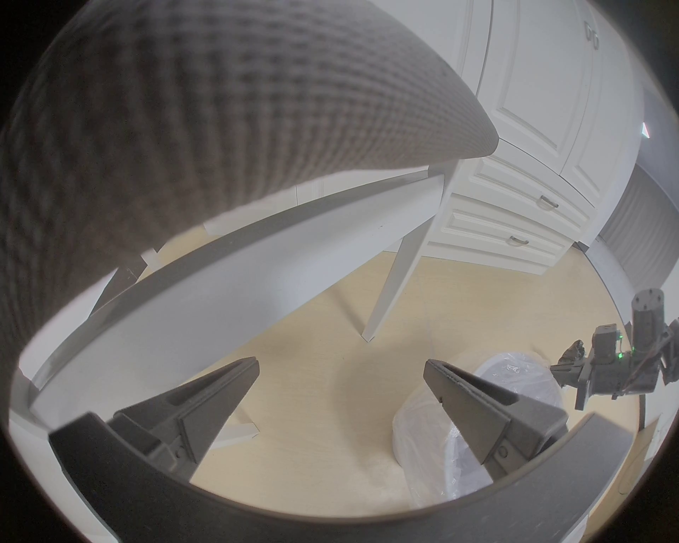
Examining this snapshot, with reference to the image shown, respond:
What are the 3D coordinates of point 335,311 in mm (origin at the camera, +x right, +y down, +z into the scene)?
(-9, 102, 474)

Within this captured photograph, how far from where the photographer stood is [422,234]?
187 millimetres

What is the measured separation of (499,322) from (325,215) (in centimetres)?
69.5

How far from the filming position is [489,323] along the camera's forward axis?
1.538 ft

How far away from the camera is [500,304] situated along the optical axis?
51.9 centimetres

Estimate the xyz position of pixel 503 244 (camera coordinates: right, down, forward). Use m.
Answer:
(0.613, -0.104, 0.536)

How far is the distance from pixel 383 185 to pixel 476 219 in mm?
573

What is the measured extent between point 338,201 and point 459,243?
638 mm

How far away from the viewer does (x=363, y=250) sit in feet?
0.32

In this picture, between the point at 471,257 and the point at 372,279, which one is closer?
the point at 372,279

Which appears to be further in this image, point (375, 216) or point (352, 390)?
point (352, 390)

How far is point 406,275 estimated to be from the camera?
0.24m

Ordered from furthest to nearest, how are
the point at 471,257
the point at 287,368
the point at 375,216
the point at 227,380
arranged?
the point at 471,257 → the point at 287,368 → the point at 375,216 → the point at 227,380

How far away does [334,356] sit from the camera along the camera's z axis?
1.299 feet

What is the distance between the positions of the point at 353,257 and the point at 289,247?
3.7 cm

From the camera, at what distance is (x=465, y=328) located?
0.46 m

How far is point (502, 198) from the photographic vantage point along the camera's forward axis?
1.330 feet

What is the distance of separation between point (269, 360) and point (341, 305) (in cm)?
22.7

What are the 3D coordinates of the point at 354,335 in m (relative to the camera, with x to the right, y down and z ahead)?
(0.038, 0.155, 0.434)

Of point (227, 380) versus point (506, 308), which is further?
point (506, 308)

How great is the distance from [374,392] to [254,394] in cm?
25.6

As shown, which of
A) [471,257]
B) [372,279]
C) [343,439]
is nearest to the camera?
[343,439]

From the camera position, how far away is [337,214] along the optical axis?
7.6 cm
